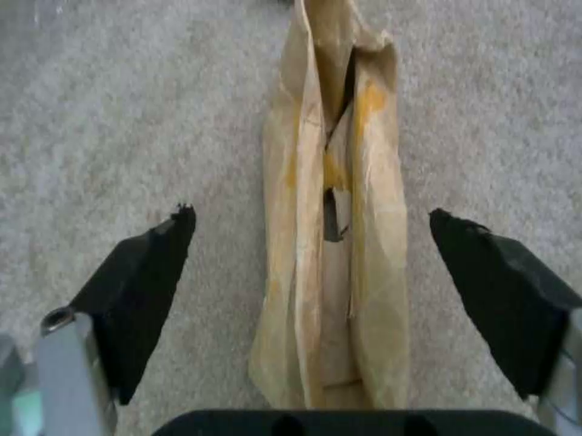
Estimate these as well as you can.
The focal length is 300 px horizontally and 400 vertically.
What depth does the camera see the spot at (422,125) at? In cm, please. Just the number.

19.9

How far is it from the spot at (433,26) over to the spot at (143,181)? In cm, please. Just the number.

22.4

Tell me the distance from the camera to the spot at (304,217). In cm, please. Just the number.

13.5

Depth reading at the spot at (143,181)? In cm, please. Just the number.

18.8

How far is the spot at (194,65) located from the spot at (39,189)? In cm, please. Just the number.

11.8

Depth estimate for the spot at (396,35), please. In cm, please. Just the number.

21.9

